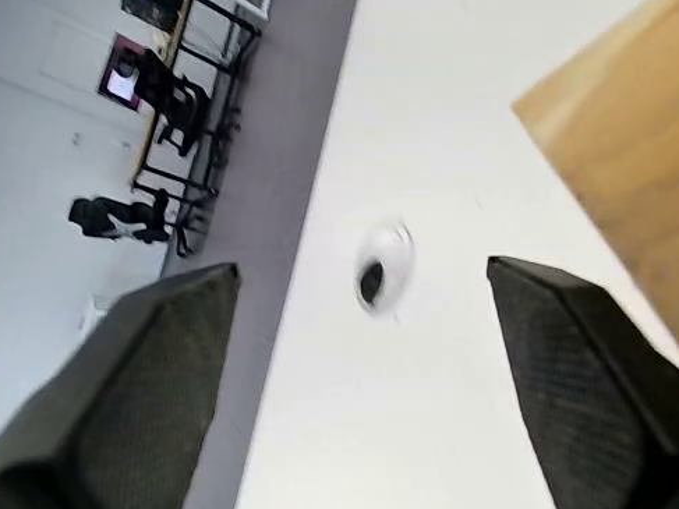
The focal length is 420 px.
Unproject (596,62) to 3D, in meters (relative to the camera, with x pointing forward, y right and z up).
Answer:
(0.149, 0.091, 0.068)

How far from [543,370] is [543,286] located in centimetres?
1.5

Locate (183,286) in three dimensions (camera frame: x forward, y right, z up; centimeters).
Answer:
(7.5, -2.8, -0.6)

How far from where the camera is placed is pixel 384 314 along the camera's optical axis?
231 millimetres

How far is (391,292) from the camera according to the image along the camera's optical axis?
230 millimetres

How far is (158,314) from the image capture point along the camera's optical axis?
0.218 ft

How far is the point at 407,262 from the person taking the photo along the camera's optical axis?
0.226 m

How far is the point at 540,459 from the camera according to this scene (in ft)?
0.248

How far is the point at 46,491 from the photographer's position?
0.164 ft

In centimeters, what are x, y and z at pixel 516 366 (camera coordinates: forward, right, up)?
(8.5, 3.6, -2.2)

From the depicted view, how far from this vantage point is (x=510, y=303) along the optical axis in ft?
0.284

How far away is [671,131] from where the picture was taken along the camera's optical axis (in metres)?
0.122

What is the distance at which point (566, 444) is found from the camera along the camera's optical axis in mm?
66
